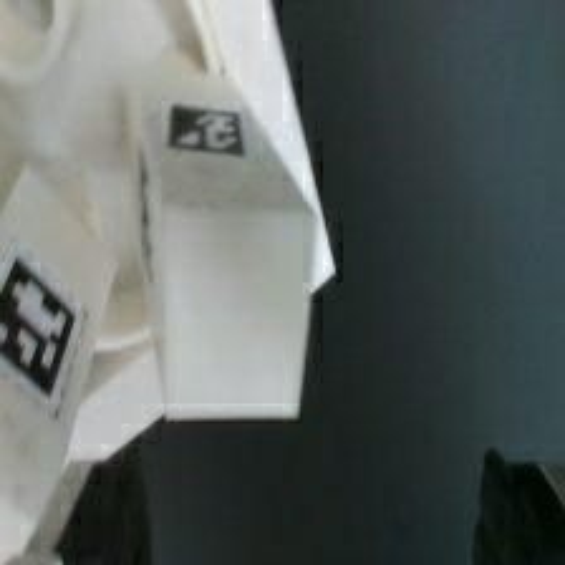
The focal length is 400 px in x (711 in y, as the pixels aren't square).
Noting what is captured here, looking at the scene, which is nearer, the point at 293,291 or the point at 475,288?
the point at 293,291

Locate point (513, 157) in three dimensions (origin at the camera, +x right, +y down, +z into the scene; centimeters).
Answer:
(11.8, -3.5, 20.9)

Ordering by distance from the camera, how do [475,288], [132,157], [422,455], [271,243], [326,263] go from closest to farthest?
[271,243], [132,157], [326,263], [475,288], [422,455]

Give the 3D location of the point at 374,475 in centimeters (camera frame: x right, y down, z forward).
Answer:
(5.7, 7.3, 26.0)

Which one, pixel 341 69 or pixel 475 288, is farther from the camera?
pixel 475 288

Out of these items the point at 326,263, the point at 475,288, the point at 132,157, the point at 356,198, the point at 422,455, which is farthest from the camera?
the point at 422,455

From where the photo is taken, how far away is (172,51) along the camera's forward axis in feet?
0.51

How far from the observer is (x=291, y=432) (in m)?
0.24

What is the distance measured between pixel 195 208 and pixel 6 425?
6.8 centimetres

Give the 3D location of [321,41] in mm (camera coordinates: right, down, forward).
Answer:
(15, -58, 174)

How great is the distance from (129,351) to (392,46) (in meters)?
0.14

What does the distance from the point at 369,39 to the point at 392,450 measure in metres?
0.15

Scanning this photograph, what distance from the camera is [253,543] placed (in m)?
0.26

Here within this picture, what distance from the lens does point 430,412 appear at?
0.25 meters

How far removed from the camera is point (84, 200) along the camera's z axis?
0.536 ft

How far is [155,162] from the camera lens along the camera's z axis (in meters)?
0.10

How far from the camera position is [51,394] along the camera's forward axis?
122 mm

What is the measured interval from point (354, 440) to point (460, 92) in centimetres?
12.7

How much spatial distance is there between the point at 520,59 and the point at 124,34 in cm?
18.0

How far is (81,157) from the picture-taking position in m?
0.16

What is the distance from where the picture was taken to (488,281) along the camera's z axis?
0.23 meters

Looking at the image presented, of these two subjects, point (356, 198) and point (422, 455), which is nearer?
point (356, 198)

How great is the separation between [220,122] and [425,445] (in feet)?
0.65
